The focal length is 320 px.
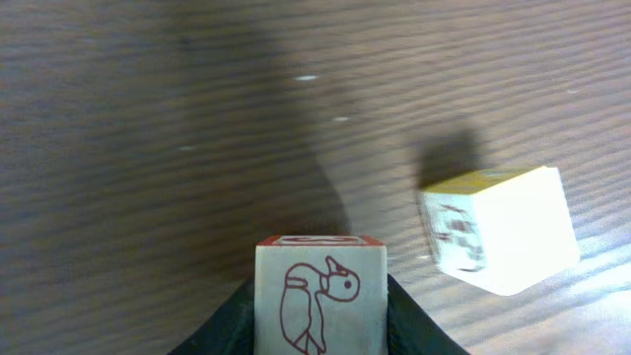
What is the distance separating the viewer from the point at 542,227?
95 millimetres

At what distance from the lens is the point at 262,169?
0.105 metres

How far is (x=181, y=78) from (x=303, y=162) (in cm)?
4.6

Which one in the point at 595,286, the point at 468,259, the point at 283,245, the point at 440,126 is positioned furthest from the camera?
the point at 595,286

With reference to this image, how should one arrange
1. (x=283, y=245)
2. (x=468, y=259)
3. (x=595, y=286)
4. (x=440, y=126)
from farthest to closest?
(x=595, y=286) → (x=440, y=126) → (x=468, y=259) → (x=283, y=245)

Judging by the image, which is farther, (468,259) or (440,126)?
(440,126)

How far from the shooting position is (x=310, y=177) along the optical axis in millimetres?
109

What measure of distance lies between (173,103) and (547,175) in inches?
4.58

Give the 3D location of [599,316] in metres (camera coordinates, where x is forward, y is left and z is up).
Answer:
(0.145, -0.129, -0.063)

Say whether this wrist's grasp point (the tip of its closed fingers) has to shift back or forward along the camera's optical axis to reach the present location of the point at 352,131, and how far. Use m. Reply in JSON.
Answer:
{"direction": "forward", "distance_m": 0.018}

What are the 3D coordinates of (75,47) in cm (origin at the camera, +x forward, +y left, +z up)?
(9.1, 7.0, 3.7)

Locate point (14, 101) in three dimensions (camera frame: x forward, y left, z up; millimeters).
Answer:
(87, 83, 21)

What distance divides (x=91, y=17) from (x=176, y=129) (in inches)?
1.56

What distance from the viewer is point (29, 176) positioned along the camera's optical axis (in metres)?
0.088

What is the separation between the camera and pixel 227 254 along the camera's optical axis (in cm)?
10.1

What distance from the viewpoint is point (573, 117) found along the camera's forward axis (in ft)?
0.464

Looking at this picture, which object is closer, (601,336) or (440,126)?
(440,126)

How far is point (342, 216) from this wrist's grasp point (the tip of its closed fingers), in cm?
2.8

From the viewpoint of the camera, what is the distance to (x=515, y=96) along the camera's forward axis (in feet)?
0.436

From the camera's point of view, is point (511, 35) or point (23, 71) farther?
point (511, 35)

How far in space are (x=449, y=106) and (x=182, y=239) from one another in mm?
107

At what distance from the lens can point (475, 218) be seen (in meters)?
0.092

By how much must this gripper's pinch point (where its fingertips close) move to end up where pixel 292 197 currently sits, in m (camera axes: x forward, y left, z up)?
(0.012, 0.008, 0.027)

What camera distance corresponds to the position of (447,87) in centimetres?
12.4

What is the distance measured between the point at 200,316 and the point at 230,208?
3.5cm

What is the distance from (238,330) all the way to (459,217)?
7.2 centimetres

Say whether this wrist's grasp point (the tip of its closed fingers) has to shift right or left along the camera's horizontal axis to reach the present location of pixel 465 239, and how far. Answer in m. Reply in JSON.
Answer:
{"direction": "right", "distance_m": 0.047}
